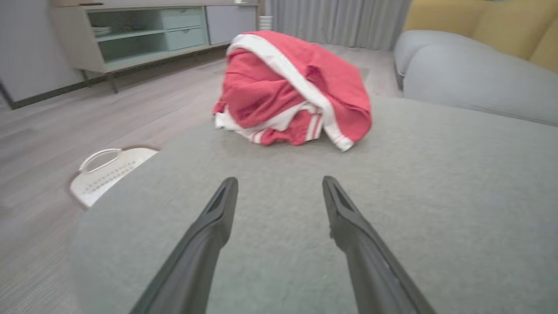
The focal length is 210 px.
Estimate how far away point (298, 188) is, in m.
0.206
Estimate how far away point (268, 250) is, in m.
0.163
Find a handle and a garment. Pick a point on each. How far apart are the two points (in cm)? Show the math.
Handle: pixel (103, 168), depth ≈ 62.0 cm
Garment: pixel (297, 87), depth ≈ 24.0 cm
Difference in the image plane ≈ 55.0 cm
Depth difference = 62.0 - 24.0 = 38.0 cm
Straight-line distance = √(difference in the image plane² + depth difference²) = √(55.0² + 38.0²) = 66.9 cm
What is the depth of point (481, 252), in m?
0.152
